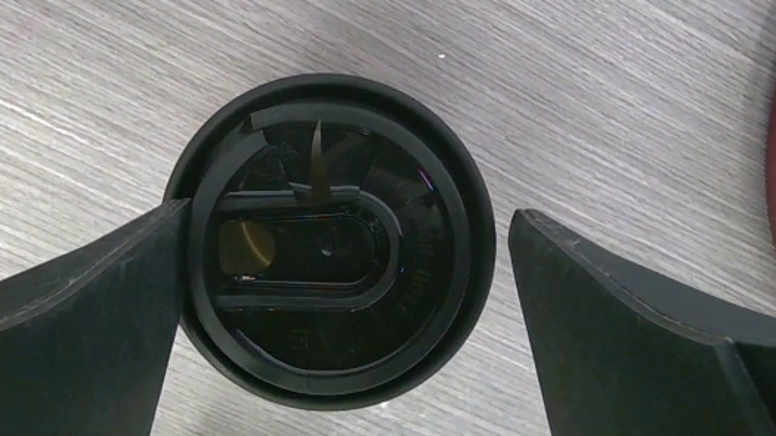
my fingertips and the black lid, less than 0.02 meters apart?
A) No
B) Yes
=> B) Yes
